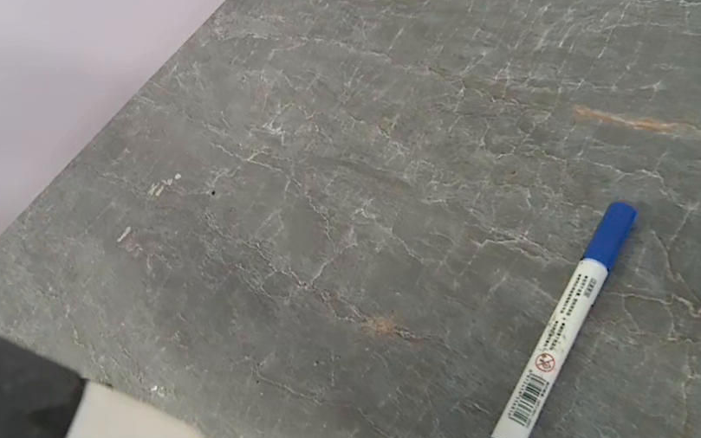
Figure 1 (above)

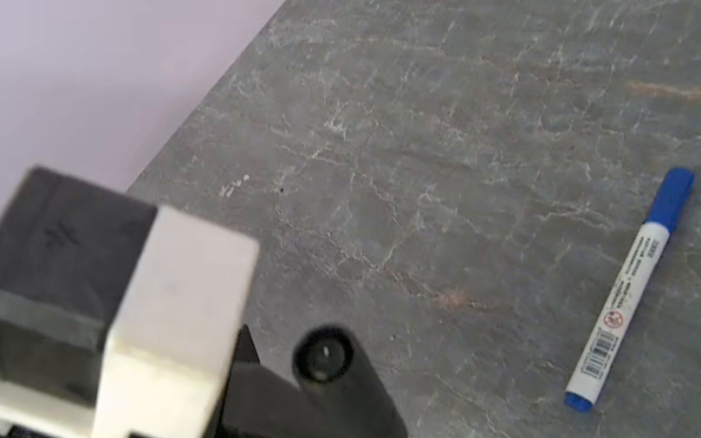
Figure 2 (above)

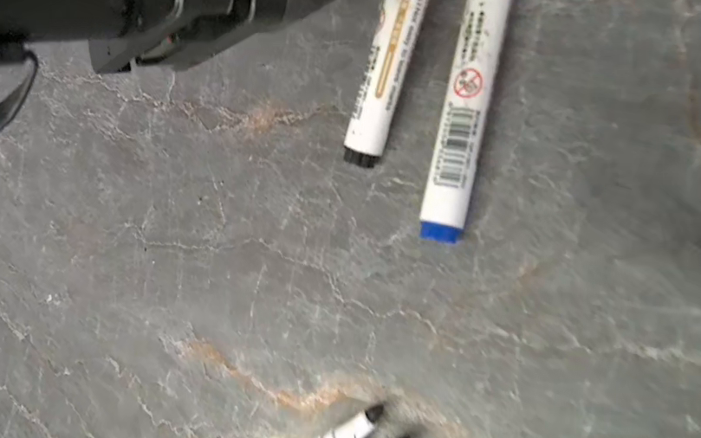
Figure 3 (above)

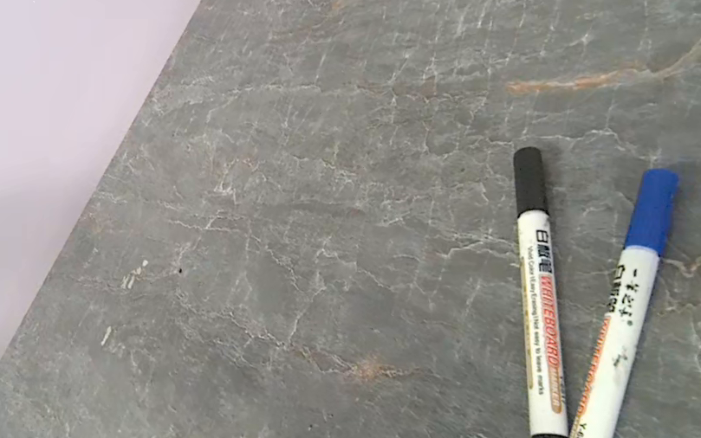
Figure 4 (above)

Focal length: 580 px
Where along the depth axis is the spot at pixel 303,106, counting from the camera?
17.7 in
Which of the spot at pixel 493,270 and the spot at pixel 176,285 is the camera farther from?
the spot at pixel 176,285
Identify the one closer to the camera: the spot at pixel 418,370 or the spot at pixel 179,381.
the spot at pixel 418,370
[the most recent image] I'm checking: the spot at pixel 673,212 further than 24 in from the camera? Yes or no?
no
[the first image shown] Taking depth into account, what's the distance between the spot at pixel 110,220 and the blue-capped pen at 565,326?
15.6 in
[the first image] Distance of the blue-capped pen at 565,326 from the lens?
11.9 in
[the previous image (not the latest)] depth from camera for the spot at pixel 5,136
14.1 in
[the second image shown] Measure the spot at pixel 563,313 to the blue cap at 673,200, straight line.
3.1 in
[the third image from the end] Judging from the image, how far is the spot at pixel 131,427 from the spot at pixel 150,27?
24.2 in
